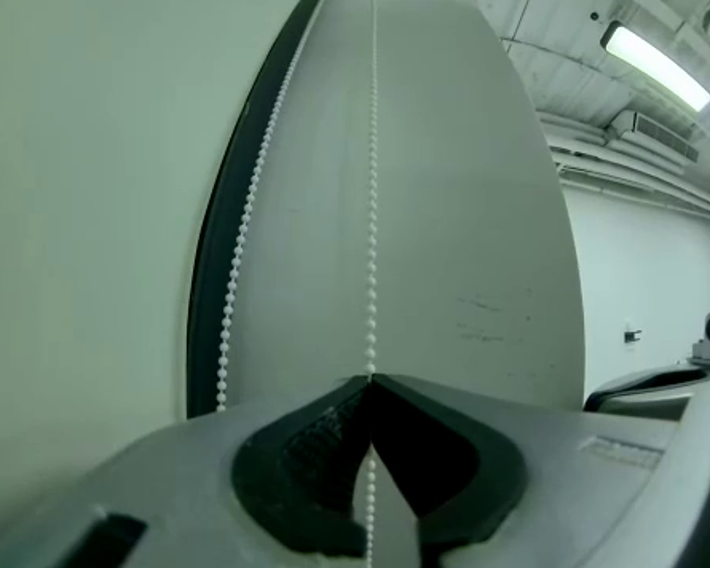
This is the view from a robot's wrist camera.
The camera is separated from the spot at pixel (x=532, y=64) by 961 mm.
Given the spot at pixel (x=264, y=246) and the spot at pixel (x=544, y=114), the farther one from the lens is the spot at pixel (x=544, y=114).
The camera sees the spot at pixel (x=498, y=133) at a depth of 149 mm.
The range from the camera to the spot at pixel (x=295, y=281) is 143 mm.
